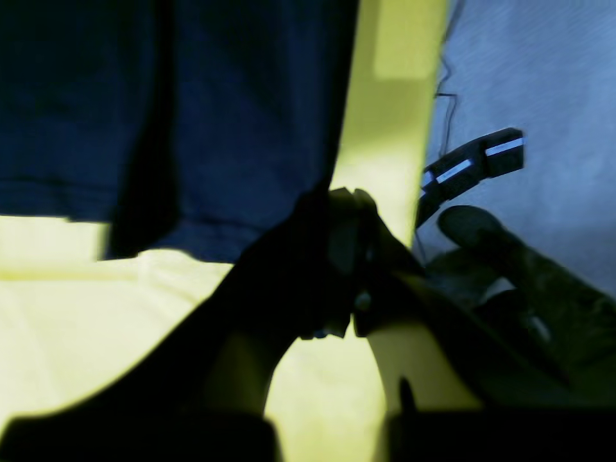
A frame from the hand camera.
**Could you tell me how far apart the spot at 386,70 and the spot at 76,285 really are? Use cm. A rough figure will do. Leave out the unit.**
25

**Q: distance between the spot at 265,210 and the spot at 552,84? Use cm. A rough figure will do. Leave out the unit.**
90

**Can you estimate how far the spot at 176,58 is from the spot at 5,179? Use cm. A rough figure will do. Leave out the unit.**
12

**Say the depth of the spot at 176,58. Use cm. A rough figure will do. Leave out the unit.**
18

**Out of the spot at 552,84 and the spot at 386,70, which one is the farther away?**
spot at 552,84

